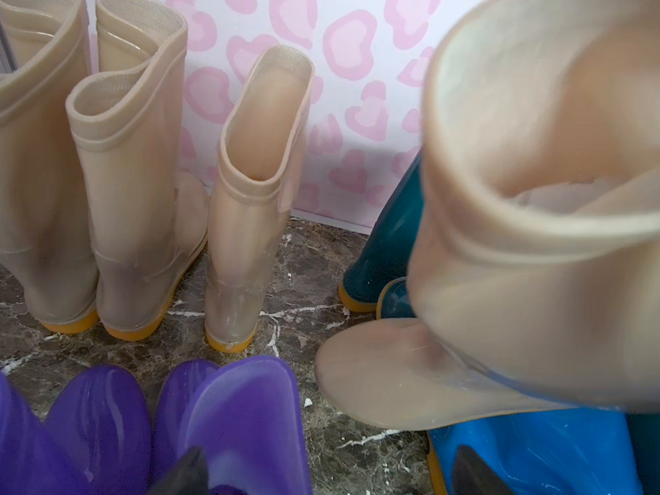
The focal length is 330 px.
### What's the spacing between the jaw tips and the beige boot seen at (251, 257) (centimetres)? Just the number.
17.1

